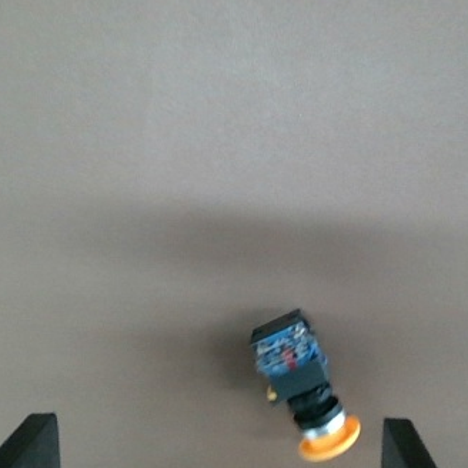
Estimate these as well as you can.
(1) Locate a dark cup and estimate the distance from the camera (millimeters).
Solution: no dark cup in view
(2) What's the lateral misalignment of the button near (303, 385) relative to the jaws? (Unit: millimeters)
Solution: right by 35 mm
